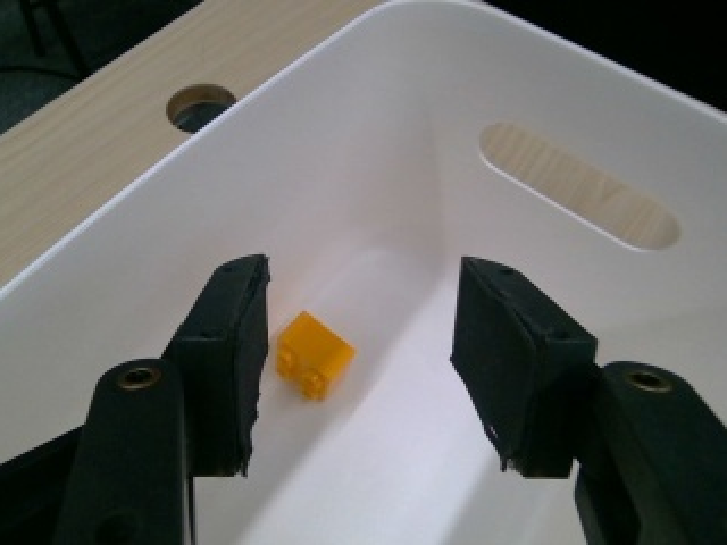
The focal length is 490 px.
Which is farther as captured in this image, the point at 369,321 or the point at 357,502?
the point at 369,321

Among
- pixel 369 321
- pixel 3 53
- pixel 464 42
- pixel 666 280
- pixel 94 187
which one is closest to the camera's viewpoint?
pixel 464 42

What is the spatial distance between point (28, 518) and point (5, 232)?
0.28m

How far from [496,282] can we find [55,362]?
115mm

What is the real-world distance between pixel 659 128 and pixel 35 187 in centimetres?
32.1

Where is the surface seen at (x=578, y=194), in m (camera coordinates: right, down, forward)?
(0.141, -0.052, 0.339)

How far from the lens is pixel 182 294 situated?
0.17m

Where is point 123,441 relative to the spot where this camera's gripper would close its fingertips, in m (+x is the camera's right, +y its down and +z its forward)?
(-0.028, 0.013, -0.058)

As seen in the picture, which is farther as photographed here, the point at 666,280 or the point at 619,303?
the point at 619,303

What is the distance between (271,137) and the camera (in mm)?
160

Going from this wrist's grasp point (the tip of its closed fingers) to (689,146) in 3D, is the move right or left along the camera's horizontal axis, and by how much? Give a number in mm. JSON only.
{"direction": "right", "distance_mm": 104}

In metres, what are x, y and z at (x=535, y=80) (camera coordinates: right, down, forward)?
(0.061, -0.069, 0.181)

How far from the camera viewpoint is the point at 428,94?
20.6 centimetres

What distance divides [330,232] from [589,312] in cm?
13.0

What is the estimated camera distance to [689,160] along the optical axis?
170mm

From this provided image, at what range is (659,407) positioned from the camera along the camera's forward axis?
65 mm

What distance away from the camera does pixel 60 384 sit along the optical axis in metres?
0.13

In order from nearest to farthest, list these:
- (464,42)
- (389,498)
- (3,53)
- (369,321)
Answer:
(464,42)
(389,498)
(369,321)
(3,53)

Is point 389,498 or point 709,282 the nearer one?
point 709,282

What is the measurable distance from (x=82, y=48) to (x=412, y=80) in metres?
1.40

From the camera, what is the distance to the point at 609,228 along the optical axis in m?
0.33

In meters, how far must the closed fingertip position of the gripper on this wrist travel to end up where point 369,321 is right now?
0.15

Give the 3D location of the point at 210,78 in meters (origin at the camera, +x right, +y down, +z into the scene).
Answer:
(-0.112, -0.141, 0.350)

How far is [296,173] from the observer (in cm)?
19.0

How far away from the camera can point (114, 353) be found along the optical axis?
0.15 metres

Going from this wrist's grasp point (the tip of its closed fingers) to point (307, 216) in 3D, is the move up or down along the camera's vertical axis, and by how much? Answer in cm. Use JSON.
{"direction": "up", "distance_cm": 3.3}

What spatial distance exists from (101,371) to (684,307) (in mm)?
221
